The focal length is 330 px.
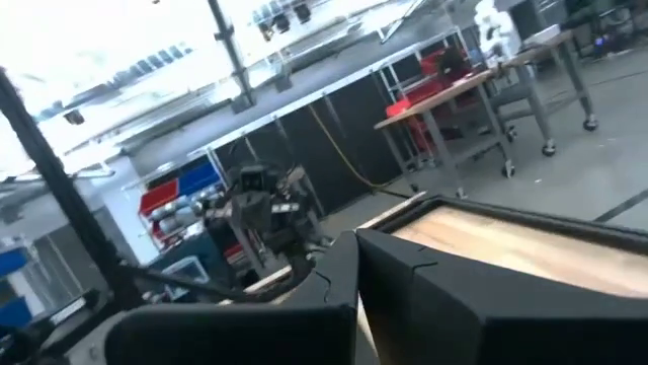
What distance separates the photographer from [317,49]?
435.2cm

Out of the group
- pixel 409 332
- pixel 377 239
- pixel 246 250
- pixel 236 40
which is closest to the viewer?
pixel 409 332

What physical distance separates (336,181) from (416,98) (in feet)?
4.493

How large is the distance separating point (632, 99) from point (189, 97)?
4832 mm

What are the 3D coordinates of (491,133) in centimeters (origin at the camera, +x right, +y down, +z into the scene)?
(150.3, -46.9, 298.1)

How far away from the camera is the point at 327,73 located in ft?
14.461

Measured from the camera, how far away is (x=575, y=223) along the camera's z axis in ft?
1.453

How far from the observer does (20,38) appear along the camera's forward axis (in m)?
3.064

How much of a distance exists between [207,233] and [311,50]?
119.23 inches

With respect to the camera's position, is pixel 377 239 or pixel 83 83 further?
pixel 83 83

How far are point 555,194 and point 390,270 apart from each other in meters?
2.653

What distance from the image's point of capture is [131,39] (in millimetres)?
3507

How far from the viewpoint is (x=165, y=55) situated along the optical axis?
379.5 cm

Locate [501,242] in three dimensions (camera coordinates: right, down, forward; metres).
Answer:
(0.274, 0.090, 0.513)

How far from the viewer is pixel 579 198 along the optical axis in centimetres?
204.6

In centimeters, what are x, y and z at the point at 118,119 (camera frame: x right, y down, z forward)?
(-255.5, -81.4, 404.7)

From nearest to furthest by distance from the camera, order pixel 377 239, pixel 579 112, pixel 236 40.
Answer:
pixel 377 239 < pixel 579 112 < pixel 236 40

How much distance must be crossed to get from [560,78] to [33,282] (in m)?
5.821

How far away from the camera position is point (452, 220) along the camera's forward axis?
68.2 centimetres

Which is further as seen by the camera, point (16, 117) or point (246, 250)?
point (246, 250)

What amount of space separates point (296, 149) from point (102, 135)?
96.30 inches

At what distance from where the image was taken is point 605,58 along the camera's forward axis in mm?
4201

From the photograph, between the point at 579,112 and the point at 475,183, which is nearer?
the point at 475,183
